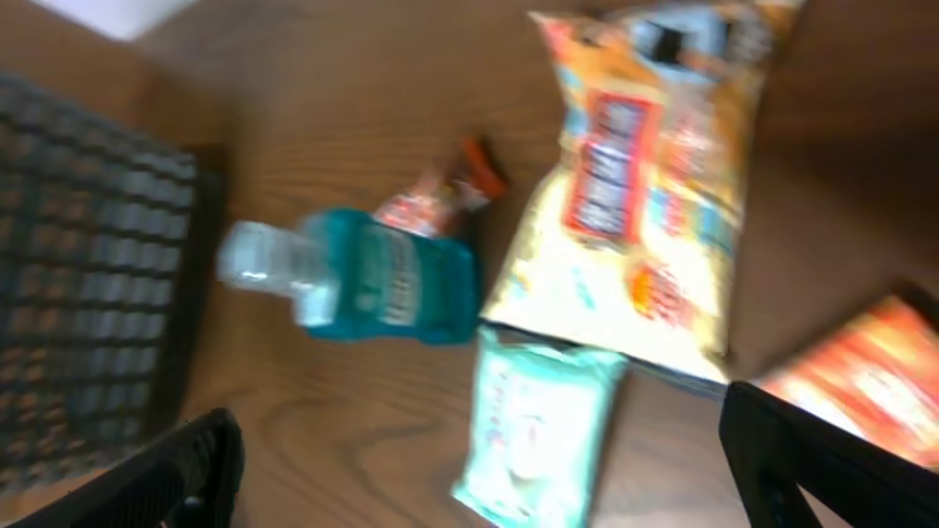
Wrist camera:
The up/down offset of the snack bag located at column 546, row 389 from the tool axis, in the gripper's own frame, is 0.10m down.
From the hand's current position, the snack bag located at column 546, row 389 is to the right.
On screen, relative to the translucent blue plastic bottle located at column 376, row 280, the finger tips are lower.
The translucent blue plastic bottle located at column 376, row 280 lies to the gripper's left.
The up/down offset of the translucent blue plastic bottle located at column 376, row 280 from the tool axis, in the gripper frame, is 0.04m down.
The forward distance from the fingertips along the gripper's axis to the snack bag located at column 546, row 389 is 0.14m.
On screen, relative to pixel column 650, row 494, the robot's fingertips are higher.
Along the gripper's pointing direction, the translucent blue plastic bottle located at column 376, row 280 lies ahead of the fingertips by 0.16m.
